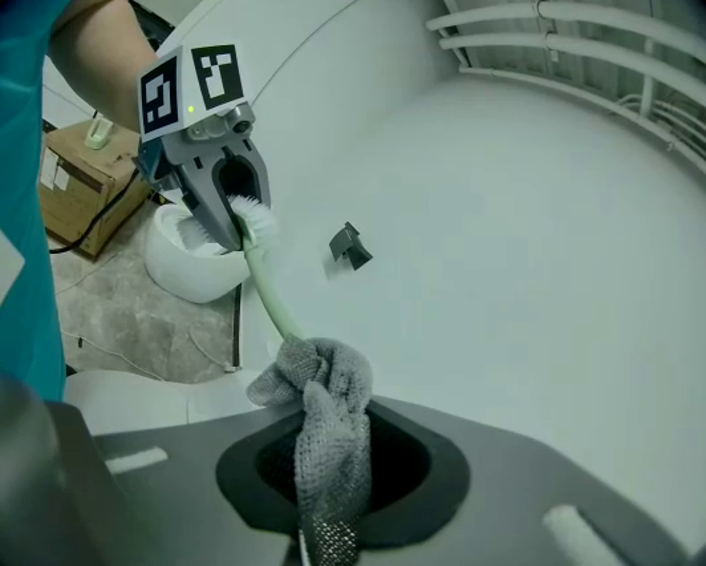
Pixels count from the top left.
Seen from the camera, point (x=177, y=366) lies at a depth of 80.2cm.
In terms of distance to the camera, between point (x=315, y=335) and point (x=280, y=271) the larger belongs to point (x=280, y=271).
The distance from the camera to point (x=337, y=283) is 86.9cm.
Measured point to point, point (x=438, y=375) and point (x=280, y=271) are 101.4cm apart.
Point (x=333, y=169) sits 138.4cm from the camera.
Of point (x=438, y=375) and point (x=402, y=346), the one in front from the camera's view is point (x=438, y=375).
